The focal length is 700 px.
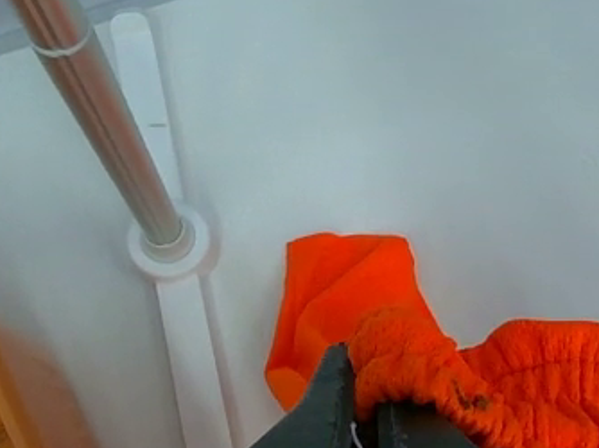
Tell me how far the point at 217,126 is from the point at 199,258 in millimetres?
113

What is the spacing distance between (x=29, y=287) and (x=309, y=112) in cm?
23.5

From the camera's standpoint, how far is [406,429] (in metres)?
0.095

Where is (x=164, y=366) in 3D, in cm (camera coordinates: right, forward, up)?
(-9.0, 47.6, -9.6)

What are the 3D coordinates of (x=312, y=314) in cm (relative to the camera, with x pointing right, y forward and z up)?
(0.9, 45.0, -5.9)

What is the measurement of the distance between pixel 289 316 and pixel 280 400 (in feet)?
0.180

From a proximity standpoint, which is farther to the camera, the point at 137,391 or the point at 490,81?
the point at 490,81

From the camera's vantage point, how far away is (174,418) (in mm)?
463

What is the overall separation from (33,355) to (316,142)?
0.242 meters

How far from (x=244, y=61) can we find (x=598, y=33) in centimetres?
28.4

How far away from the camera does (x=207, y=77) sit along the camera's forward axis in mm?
554

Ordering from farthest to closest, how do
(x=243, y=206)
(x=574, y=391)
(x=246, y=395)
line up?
1. (x=243, y=206)
2. (x=246, y=395)
3. (x=574, y=391)

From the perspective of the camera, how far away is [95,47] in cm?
28.2

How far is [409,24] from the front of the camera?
56.3 centimetres

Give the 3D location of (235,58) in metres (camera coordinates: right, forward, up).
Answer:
(-0.047, 0.559, 0.127)

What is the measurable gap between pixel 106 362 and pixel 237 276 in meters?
0.104

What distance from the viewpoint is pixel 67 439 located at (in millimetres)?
383

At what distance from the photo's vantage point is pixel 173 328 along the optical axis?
469mm

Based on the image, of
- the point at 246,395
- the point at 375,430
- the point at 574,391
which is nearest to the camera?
the point at 375,430

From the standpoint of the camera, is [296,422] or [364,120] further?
[364,120]

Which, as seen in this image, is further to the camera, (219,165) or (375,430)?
(219,165)

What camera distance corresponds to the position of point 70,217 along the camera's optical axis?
1.701 feet

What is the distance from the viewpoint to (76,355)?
1.583 feet
